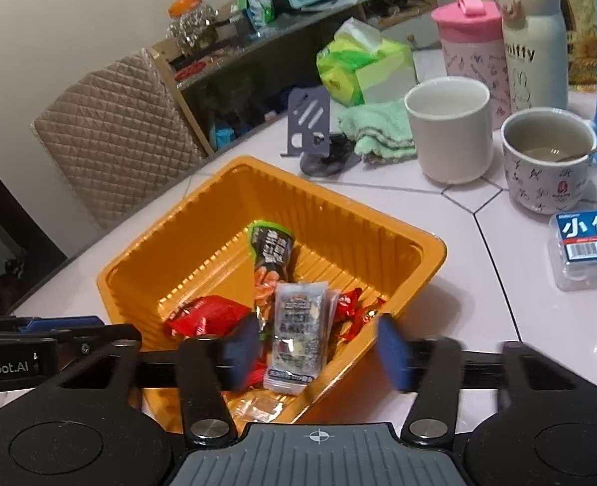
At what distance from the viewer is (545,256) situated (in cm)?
25.7

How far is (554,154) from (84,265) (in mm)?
641

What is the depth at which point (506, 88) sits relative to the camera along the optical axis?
0.343 metres

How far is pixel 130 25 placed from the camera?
101.8 cm

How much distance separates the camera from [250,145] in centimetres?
57.3

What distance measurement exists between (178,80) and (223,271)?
2.348 ft

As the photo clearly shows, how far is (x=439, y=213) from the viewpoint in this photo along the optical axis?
1.095ft

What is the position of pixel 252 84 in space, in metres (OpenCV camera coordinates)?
(-0.174, -0.586, 1.291)

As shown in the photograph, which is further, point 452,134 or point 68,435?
point 452,134

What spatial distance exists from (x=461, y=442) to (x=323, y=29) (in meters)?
1.312

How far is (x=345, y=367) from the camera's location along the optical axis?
7.72 inches

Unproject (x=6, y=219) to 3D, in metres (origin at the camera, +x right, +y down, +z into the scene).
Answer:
(-2.434, -0.172, 2.401)

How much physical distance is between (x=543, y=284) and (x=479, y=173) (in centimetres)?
13.0

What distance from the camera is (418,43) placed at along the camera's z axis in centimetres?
107.5

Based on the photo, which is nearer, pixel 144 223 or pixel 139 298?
pixel 139 298

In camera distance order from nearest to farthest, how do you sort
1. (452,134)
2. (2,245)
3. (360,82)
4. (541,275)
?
(541,275) → (452,134) → (360,82) → (2,245)

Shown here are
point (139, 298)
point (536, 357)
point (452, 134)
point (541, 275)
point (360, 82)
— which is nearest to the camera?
point (536, 357)

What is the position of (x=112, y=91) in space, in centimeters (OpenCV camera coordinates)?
(-55.4, -43.8, 93.8)

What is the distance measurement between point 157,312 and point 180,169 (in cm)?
83.4

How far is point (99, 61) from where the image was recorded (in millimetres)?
1044

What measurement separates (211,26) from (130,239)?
31.11 inches

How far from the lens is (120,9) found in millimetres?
973

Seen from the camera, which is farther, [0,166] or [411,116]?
[0,166]
